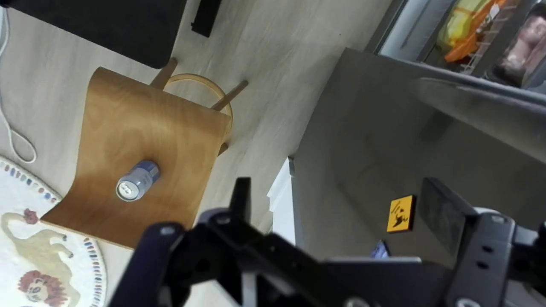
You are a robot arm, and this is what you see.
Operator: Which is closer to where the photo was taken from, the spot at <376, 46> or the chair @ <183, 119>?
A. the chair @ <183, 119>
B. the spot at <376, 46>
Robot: A
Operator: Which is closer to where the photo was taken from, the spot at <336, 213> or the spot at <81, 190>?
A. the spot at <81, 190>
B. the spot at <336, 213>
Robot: B
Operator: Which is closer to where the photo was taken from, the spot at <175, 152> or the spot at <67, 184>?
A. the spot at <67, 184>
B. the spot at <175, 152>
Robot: B
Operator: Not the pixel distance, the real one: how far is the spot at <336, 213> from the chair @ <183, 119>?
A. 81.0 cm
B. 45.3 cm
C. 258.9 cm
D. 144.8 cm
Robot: B
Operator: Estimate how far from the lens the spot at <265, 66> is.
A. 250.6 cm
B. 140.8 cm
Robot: B
